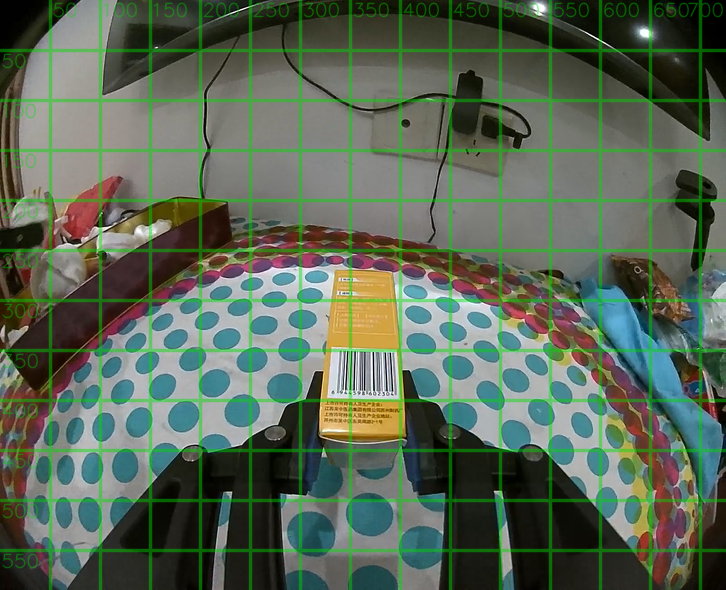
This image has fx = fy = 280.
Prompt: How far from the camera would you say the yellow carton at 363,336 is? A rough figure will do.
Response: ~11 cm

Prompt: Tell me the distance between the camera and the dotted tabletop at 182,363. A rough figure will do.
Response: ~18 cm

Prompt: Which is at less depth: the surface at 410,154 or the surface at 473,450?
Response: The surface at 473,450

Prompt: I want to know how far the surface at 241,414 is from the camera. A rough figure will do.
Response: ~16 cm

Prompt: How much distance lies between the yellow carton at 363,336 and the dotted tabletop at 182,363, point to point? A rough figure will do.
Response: ~16 cm

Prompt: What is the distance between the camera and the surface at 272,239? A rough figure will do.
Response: ~35 cm

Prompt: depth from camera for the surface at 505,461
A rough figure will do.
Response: ~7 cm

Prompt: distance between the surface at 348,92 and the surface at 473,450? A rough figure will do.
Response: ~38 cm

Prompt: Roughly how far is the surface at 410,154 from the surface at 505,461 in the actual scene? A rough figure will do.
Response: ~34 cm

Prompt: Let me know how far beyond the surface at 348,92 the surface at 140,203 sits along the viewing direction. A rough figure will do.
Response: ~19 cm

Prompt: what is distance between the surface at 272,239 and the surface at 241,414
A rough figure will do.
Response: ~26 cm

